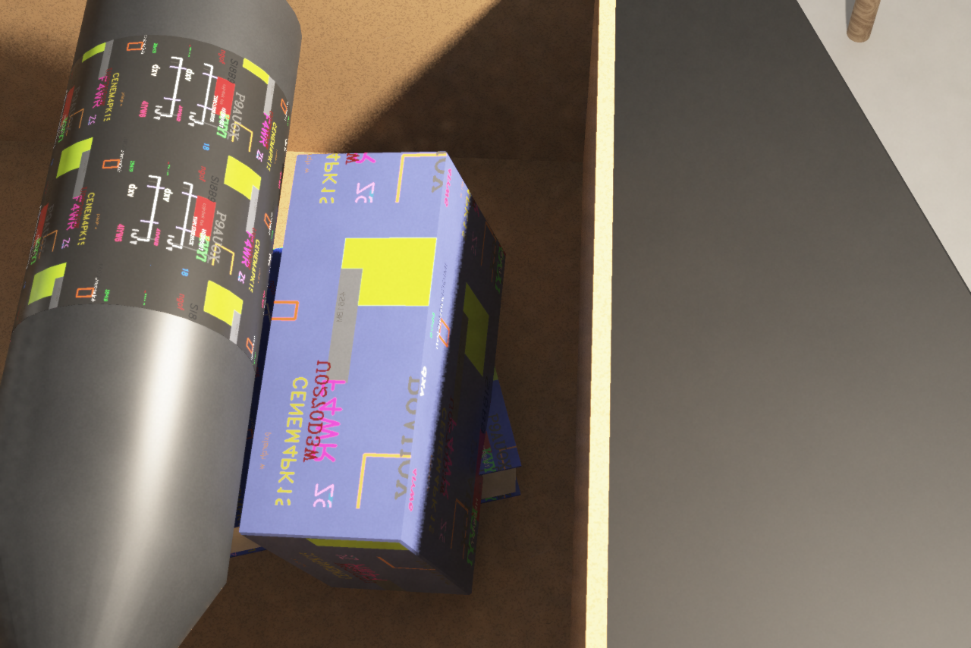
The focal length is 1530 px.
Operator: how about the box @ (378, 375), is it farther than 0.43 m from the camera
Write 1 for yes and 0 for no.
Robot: 1
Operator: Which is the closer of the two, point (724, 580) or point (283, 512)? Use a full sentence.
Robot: Checking point (724, 580) against point (283, 512), the one with less depth is point (283, 512).
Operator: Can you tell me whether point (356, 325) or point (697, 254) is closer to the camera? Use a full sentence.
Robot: Comparing point (356, 325) with point (697, 254), the nearer to the camera is point (356, 325).
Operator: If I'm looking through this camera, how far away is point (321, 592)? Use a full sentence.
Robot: From the lens, point (321, 592) is about 0.632 m away.
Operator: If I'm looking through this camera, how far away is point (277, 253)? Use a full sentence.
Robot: The distance between the lens and point (277, 253) is 0.684 m.
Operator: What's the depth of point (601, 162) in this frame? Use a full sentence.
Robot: Seen from the camera, point (601, 162) lies at a depth of 0.536 m.
